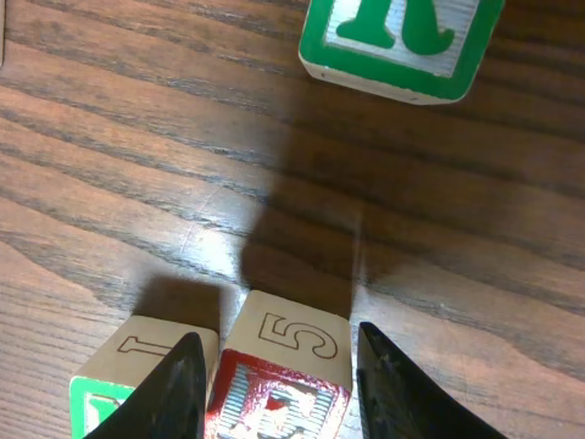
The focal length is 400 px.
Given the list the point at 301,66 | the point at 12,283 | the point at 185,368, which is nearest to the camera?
the point at 185,368

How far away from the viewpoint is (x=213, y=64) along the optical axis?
100 millimetres

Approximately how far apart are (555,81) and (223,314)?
10.4 centimetres

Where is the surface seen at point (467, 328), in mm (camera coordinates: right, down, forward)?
(48, 30, 111)

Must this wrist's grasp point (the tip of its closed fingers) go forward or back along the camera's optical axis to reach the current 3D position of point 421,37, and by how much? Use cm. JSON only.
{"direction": "back", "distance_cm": 2.8}

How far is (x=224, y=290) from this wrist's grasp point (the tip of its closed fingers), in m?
0.029

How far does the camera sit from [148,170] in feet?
0.357

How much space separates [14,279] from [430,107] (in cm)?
13.5

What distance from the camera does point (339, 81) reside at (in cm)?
9.2

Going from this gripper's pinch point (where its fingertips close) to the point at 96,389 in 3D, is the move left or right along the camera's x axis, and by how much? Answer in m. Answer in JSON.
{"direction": "left", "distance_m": 0.042}

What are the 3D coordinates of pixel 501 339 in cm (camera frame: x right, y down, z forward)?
(5.7, 3.3, 11.1)

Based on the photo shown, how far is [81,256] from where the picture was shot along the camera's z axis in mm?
118

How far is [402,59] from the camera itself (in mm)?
68

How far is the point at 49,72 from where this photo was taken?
4.11 inches

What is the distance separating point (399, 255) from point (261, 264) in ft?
0.124

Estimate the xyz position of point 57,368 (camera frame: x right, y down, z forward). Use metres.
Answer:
(-0.081, 0.051, 0.131)

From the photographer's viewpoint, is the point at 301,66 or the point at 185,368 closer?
the point at 185,368

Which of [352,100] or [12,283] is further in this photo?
[12,283]

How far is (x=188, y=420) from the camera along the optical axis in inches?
3.16

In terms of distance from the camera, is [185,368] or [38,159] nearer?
[185,368]

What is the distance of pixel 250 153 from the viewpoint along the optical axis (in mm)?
105

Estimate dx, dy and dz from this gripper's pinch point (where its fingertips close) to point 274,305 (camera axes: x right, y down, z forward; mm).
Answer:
(1, -10, 16)

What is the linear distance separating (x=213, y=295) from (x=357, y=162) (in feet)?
0.185

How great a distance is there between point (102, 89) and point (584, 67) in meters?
0.118

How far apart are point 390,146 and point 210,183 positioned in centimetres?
4.8

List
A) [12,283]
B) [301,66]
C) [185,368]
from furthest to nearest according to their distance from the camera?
1. [12,283]
2. [301,66]
3. [185,368]

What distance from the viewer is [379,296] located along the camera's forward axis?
0.112 m
